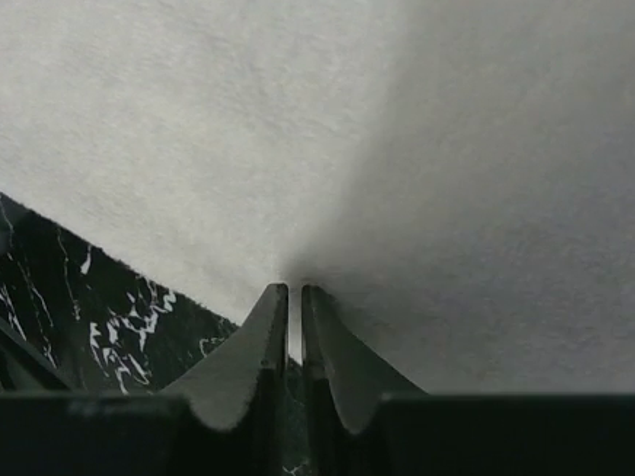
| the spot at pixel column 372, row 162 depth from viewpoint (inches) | 4.8 |
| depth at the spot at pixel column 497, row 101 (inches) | 4.0 |
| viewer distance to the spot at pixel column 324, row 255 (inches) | 5.7 |
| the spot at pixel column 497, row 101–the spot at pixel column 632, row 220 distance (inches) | 1.2 |
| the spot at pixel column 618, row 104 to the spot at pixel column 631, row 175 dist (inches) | 0.5 |
